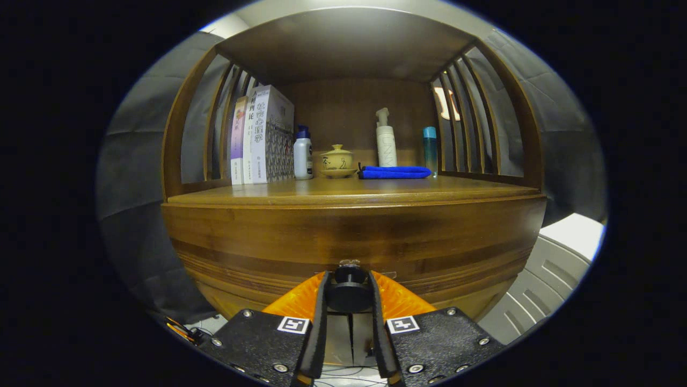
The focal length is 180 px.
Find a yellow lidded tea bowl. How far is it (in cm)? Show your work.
Position in the image: (337, 160)
Edges: (321, 161), (353, 160)
Span in pixels = √((353 - 321)² + (161 - 160)²) = 32 px
Real span ≈ 6.7 cm
Distance = focal length × real span / span in pixels = 180 × 6.7 / 32 = 37.7 cm
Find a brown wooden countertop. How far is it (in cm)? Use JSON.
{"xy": [343, 194], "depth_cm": 14.3}
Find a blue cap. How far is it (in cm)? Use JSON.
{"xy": [304, 133], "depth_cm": 35.6}
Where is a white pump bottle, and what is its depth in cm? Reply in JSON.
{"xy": [386, 141], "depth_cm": 38.5}
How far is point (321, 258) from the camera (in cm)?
14.6
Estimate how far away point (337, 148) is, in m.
0.384
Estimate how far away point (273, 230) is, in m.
0.144
